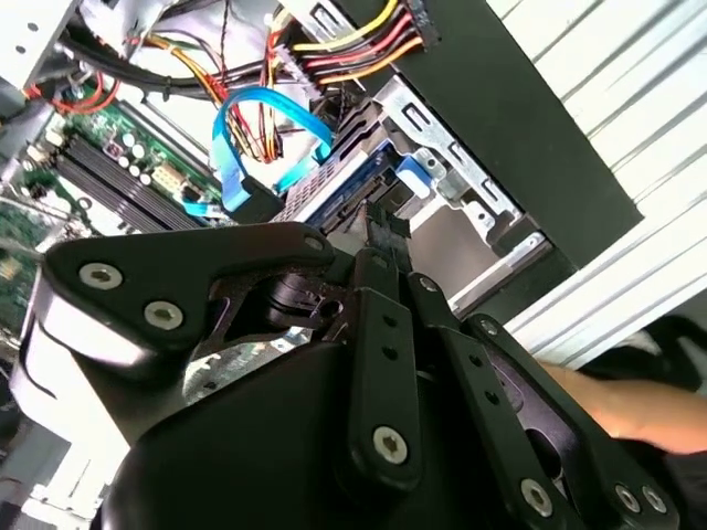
* **sensor-to-point at [24, 294] distance (cm):** 37.2
* **3D dist the point at [192, 283] to the point at [245, 80] (cm):** 20.9
* **the point at [81, 287]/the point at [559, 458] farther from lens:** point at [559, 458]
